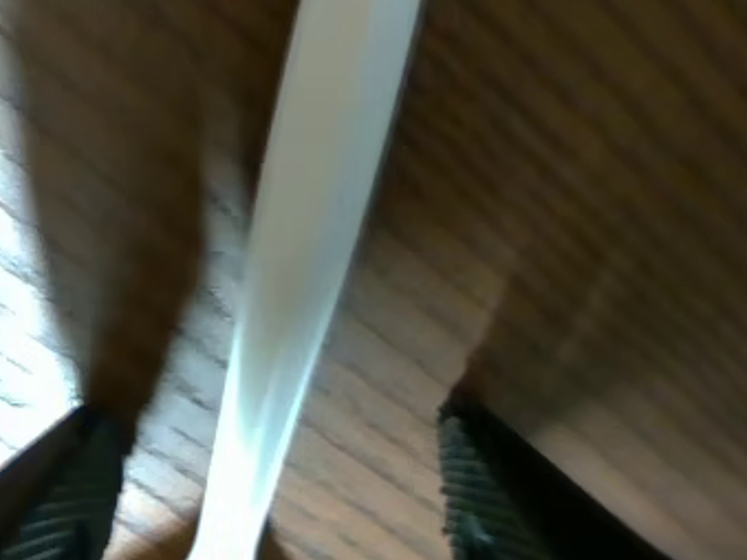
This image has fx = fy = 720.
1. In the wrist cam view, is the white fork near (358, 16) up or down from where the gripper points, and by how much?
2.2 inches up
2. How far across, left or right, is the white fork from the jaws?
0.4 inches to the right
